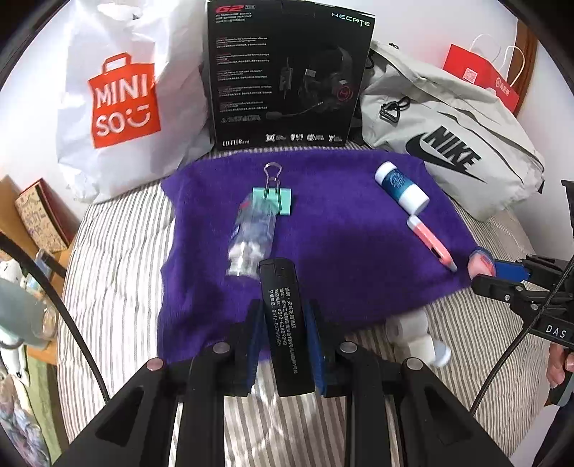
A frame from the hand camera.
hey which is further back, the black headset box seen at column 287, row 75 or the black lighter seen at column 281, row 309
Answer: black headset box
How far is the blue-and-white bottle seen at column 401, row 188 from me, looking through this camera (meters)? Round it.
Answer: 0.24
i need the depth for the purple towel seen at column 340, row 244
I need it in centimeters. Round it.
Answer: 22
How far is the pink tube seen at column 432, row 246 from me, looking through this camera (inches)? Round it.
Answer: 9
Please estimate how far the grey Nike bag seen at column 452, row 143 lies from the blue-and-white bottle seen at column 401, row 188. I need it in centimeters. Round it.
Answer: 13
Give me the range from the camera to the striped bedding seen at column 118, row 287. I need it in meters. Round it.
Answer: 0.19
